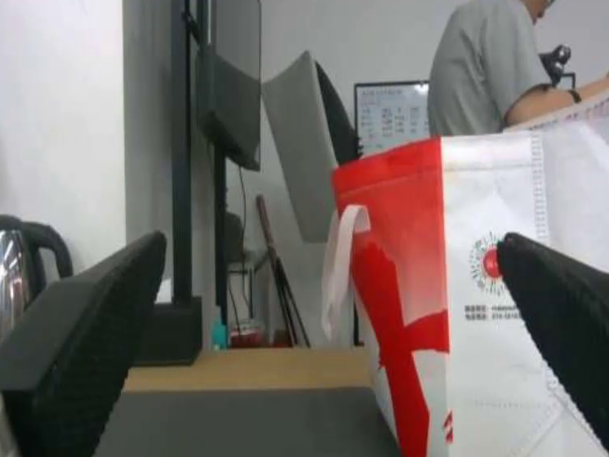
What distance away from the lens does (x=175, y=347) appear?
2.611ft

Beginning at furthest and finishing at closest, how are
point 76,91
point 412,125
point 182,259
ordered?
point 412,125
point 182,259
point 76,91

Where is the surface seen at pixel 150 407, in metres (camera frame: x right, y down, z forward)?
(-0.244, 0.215, 0.614)

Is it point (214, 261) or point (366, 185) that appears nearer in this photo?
point (366, 185)

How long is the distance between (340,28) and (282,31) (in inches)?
17.22

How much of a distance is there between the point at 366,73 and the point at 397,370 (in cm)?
272.5

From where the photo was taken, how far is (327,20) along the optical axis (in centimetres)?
297.3

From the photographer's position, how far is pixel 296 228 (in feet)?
10.105

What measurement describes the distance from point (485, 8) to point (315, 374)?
0.827 meters

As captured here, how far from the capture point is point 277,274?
2.896m

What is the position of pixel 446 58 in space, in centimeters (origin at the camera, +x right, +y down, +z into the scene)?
(39.4, -35.0, 108.9)

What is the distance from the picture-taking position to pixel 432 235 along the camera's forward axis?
0.383m

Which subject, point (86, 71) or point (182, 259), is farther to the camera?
point (182, 259)

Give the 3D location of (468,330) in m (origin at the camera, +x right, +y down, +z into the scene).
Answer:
(0.155, 0.073, 0.366)

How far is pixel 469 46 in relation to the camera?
1.027 m

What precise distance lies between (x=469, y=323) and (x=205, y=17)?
735 millimetres

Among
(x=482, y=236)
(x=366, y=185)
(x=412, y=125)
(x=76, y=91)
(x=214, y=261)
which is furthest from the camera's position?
(x=412, y=125)

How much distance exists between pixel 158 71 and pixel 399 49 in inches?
87.60

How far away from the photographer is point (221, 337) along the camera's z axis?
1205 mm

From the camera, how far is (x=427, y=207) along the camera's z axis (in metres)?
0.386

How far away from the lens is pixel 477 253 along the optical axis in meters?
0.369

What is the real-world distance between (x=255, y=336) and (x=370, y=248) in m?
1.182
